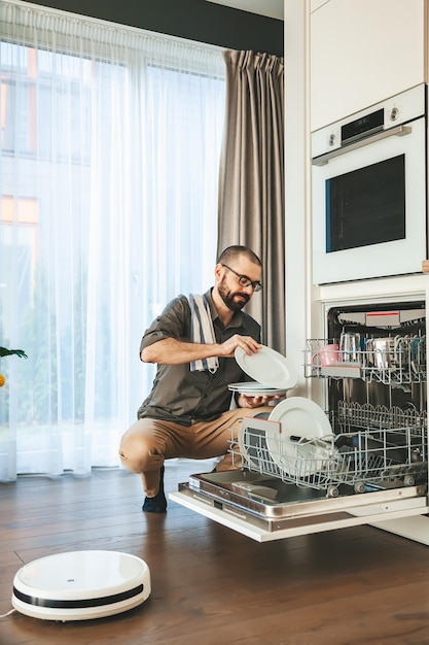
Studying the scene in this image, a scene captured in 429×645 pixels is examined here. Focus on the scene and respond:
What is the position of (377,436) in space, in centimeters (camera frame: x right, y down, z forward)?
(63, 44, 275)

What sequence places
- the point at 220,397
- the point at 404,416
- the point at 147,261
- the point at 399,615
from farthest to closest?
1. the point at 147,261
2. the point at 220,397
3. the point at 404,416
4. the point at 399,615

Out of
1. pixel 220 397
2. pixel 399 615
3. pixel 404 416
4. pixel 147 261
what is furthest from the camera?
pixel 147 261

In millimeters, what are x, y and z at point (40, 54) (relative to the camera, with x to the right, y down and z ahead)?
(-942, -1453, 3873)

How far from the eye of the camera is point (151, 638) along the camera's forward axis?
180 cm

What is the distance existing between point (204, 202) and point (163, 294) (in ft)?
2.08

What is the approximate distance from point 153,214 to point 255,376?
1619 mm

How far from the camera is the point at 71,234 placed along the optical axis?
3943 millimetres

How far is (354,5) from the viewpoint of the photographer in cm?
279

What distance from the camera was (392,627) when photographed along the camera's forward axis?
1839 mm

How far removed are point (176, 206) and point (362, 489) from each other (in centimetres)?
243

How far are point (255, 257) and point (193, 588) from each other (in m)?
1.59

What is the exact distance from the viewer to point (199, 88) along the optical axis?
14.2ft

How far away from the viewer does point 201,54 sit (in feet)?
14.1

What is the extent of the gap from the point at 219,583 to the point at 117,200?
8.15 feet

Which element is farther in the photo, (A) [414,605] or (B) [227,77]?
(B) [227,77]

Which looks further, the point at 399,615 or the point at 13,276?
the point at 13,276

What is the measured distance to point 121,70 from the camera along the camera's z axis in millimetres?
4098

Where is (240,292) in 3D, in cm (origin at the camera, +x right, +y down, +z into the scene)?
(12, -14, 323)

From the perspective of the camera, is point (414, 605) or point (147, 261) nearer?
point (414, 605)

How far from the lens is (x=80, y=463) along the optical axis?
3.89 m

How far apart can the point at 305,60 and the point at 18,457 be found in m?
2.48

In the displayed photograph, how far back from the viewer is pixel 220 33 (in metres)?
4.29
